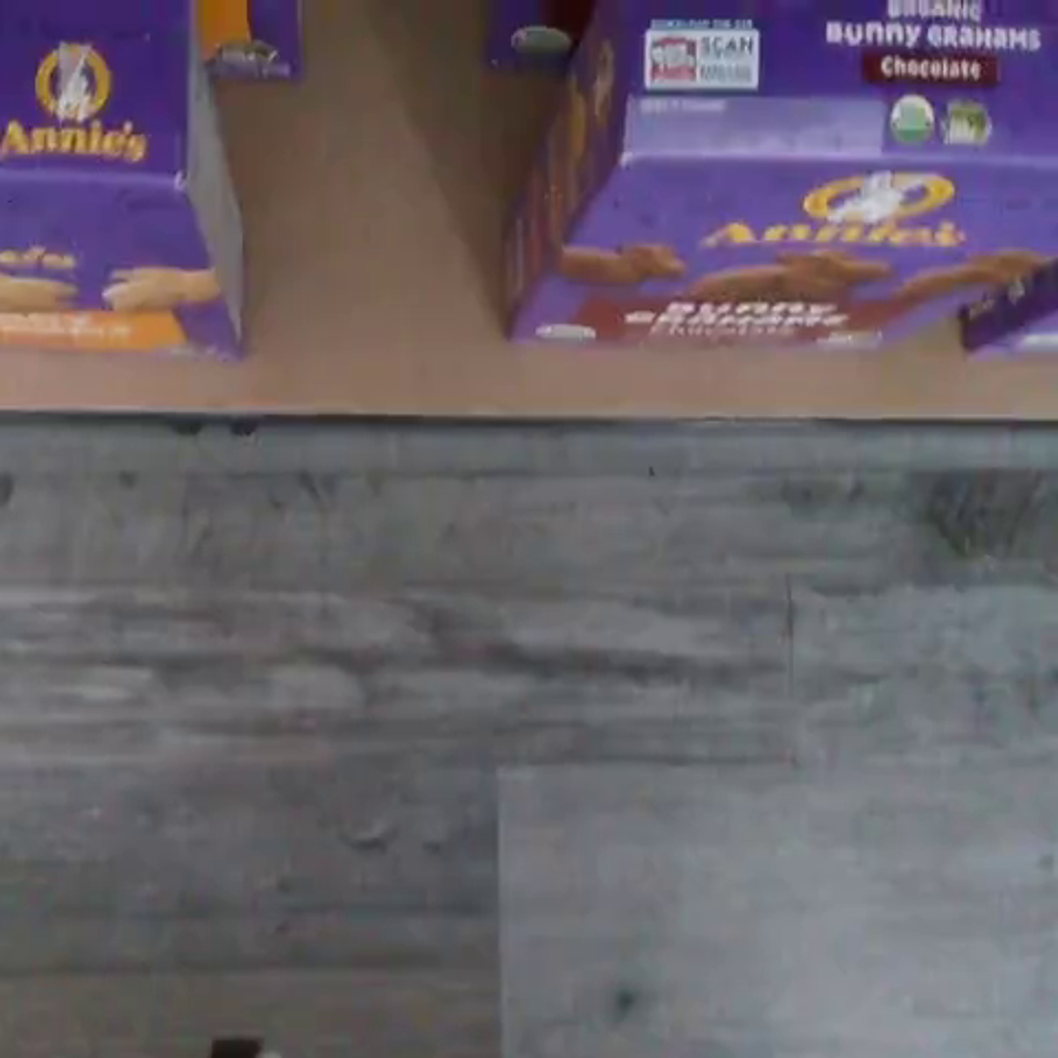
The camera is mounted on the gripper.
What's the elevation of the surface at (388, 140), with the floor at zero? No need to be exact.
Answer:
Approximately 7 cm
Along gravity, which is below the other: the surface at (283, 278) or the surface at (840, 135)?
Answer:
The surface at (283, 278)
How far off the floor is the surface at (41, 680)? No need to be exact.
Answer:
Approximately 0 cm
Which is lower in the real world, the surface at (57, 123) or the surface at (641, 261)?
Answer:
The surface at (641, 261)
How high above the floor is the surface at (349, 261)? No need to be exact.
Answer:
Approximately 7 cm
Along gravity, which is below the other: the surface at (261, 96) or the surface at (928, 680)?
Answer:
The surface at (928, 680)
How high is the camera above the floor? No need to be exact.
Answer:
Approximately 56 cm
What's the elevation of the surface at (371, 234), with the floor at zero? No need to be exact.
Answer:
Approximately 7 cm
